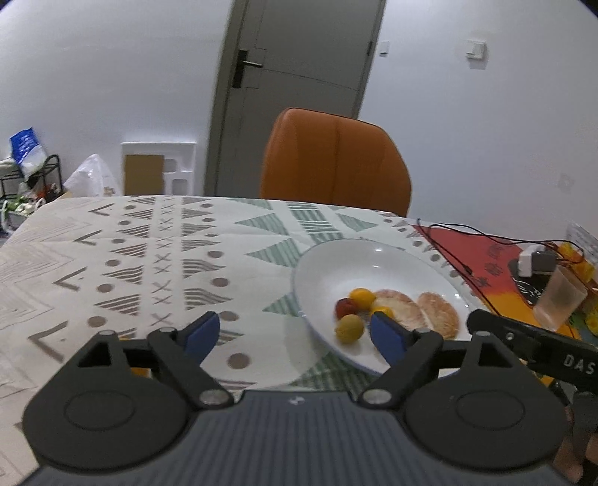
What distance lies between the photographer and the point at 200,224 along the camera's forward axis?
37.5 cm

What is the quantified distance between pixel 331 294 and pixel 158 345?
233 millimetres

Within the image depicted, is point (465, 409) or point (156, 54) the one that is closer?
point (465, 409)

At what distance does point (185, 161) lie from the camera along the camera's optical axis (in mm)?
1484

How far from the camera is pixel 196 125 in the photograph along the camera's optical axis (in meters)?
1.405

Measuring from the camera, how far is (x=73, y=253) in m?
0.261

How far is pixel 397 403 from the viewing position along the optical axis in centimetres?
5.8

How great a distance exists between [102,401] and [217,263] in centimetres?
26.2

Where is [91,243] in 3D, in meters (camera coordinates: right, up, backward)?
(-0.261, 0.008, -0.285)

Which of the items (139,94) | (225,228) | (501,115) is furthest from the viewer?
(139,94)

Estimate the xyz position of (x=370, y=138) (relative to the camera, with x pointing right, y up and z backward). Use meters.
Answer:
(0.221, 0.333, -0.763)

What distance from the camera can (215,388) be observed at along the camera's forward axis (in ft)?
0.207

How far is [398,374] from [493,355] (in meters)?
0.041

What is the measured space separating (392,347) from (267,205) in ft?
1.271

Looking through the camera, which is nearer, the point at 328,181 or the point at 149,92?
the point at 328,181

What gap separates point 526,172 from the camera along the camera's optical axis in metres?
0.644

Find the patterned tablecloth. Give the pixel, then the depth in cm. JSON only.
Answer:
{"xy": [150, 254], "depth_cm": 29.5}

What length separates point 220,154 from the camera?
1539mm
